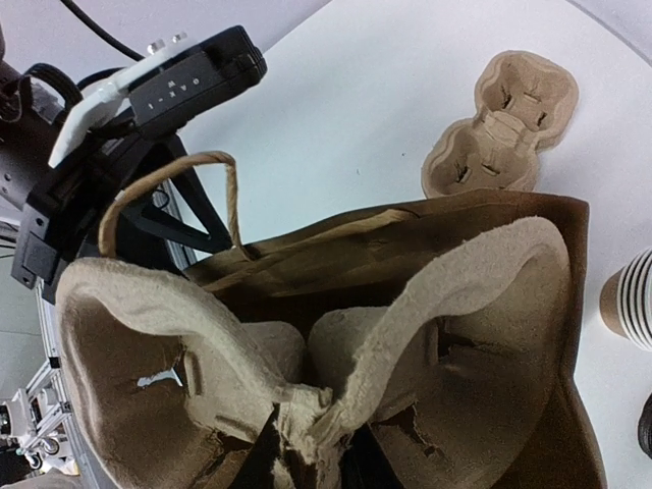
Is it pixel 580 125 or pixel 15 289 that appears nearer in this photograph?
pixel 580 125

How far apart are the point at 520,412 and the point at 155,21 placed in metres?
0.615

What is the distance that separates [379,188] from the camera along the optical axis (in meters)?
0.418

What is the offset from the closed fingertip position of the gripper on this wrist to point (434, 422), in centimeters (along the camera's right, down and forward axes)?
(4.1, 1.0, 1.5)

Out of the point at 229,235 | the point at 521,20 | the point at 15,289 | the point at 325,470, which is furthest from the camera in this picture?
the point at 15,289

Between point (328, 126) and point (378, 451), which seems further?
point (328, 126)

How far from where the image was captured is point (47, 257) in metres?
0.118

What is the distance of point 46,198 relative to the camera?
10.5 centimetres

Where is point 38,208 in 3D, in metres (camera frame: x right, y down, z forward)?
(-0.107, -0.014, 0.104)

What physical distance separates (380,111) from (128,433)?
1.461 feet

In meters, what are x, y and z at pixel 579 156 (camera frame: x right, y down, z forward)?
(0.298, -0.102, 0.316)

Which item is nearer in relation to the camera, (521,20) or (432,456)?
(432,456)

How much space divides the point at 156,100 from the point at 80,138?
0.045m

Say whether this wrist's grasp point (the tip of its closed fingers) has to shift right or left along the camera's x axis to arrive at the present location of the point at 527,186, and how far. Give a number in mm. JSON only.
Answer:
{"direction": "right", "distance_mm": 191}

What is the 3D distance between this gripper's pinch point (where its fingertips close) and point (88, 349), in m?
0.078

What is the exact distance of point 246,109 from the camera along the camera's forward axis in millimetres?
552

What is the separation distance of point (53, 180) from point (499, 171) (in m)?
0.369

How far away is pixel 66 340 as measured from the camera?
0.302 ft

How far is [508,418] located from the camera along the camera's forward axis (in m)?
0.108

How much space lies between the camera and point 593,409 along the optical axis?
25.9cm

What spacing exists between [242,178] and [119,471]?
464 mm

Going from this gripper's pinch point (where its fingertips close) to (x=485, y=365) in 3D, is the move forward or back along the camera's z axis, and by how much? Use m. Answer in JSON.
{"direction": "forward", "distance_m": 0.024}

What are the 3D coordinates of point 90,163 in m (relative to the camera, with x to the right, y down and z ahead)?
(-0.099, -0.035, 0.127)

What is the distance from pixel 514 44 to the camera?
372 mm

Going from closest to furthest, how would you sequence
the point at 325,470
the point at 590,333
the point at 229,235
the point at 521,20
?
the point at 325,470 → the point at 229,235 → the point at 590,333 → the point at 521,20

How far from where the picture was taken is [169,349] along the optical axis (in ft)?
0.344

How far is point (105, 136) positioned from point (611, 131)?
0.483 meters
